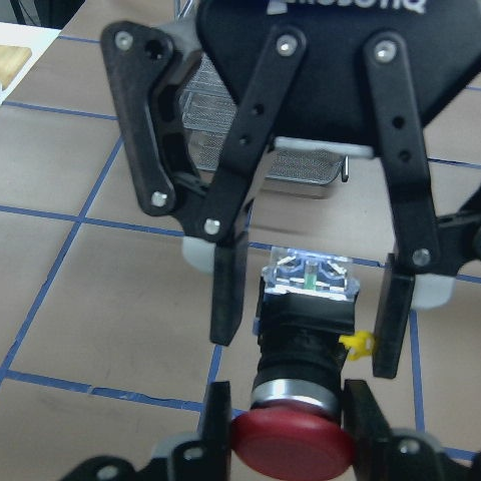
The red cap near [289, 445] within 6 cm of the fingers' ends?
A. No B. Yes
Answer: B. Yes
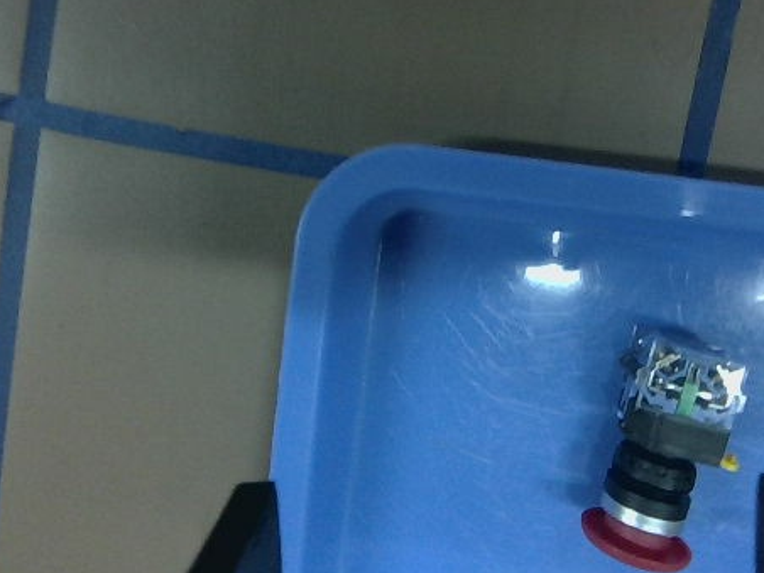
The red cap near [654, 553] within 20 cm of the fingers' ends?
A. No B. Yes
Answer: B. Yes
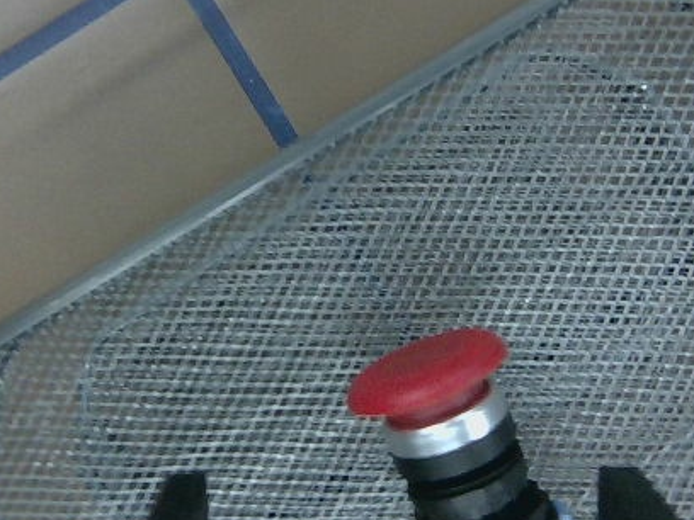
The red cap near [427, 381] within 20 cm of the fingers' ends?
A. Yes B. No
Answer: A. Yes
